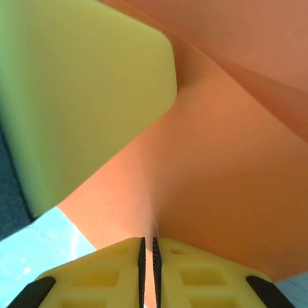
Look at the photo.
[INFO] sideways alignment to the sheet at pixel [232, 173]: Right by 0.9 inches.
